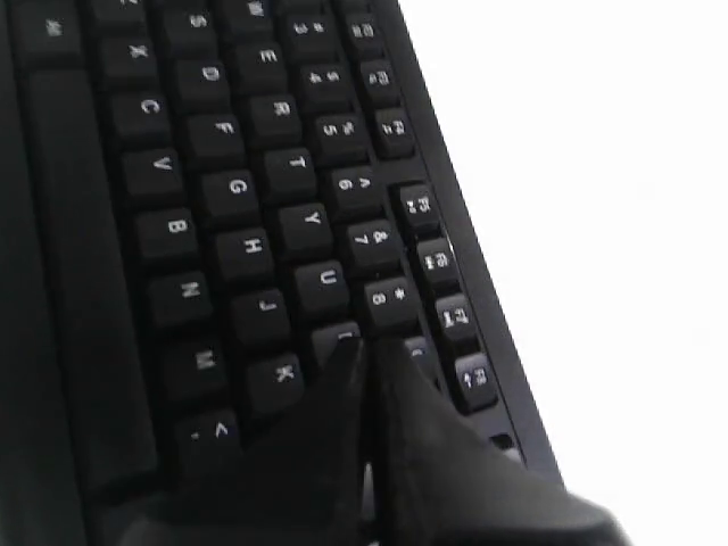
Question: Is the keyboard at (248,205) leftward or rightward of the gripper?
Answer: left

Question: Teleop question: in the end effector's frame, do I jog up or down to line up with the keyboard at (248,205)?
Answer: up

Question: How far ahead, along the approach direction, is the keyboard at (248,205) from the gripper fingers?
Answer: 6 cm

